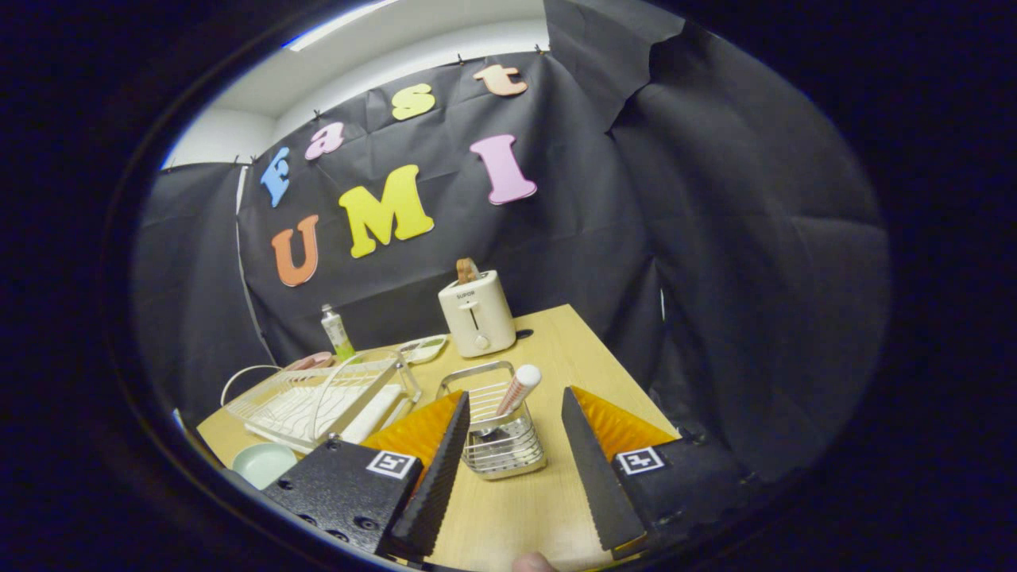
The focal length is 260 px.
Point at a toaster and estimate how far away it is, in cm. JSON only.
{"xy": [477, 313], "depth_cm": 47.8}
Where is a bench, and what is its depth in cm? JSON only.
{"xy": [557, 349], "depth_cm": 42.3}
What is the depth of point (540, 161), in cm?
75.7
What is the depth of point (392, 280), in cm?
80.3
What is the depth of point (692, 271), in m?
0.576
